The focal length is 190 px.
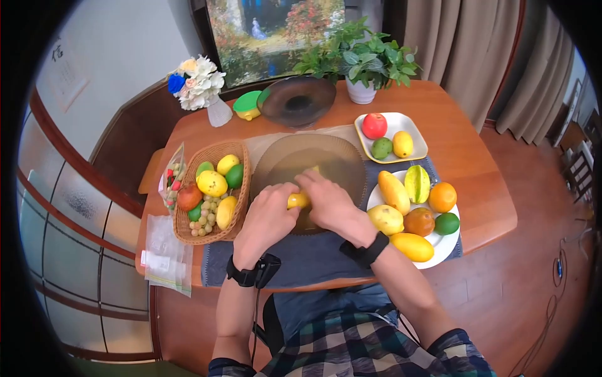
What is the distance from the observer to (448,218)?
35.8 centimetres

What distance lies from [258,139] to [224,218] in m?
0.301

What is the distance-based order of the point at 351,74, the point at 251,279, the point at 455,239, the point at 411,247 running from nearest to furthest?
the point at 251,279 < the point at 411,247 < the point at 455,239 < the point at 351,74

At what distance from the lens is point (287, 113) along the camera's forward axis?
583 millimetres

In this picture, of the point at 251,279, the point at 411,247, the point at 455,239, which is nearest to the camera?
the point at 251,279

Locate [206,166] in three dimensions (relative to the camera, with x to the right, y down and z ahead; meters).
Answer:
(-0.311, -0.058, 0.500)

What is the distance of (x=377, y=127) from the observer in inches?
20.14

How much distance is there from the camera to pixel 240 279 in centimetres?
26.6

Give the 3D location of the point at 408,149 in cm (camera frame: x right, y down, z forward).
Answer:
(25.4, -9.8, 46.9)

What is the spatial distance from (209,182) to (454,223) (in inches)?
23.20

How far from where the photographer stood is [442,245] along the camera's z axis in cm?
36.8

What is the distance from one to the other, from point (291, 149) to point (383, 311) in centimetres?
50.8

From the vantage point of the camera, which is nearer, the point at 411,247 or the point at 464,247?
the point at 411,247

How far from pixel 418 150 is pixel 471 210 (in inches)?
9.48

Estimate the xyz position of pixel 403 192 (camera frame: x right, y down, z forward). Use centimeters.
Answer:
(20.4, 1.4, 40.5)

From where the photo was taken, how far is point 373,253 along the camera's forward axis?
0.281m

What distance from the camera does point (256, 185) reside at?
486mm

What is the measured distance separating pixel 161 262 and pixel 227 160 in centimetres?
37.5

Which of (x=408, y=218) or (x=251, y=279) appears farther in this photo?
(x=408, y=218)

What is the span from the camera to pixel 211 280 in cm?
39.8

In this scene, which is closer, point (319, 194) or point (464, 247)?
point (319, 194)

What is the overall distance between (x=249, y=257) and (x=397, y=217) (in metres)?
0.293

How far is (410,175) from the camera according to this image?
0.431 m
